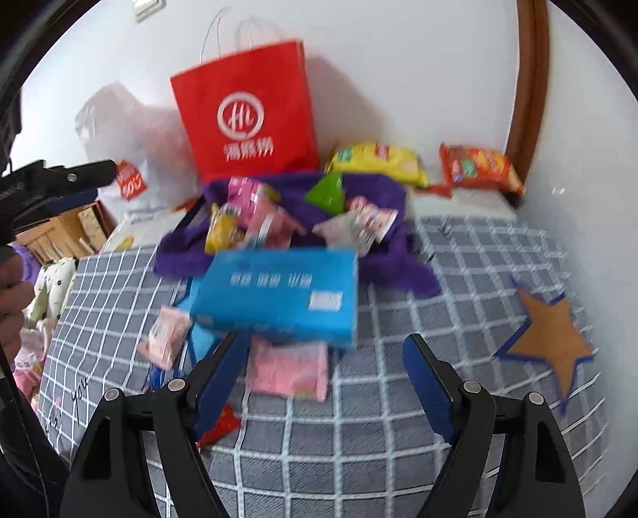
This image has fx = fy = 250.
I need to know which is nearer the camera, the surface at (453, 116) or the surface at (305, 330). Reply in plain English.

In the comparison between the surface at (453, 116) and the surface at (305, 330), the closer to the camera is the surface at (305, 330).

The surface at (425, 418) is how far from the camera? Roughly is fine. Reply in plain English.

From the lens, the surface at (425, 418) is about 17 cm away.

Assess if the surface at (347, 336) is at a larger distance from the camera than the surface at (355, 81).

No.

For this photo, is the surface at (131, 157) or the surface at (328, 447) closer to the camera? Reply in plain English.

The nearer to the camera, of the surface at (131, 157) and the surface at (328, 447), is the surface at (328, 447).

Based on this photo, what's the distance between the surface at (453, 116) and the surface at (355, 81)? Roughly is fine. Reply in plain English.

The Euclidean distance from the surface at (453, 116) to the surface at (355, 81) measures 22 cm.

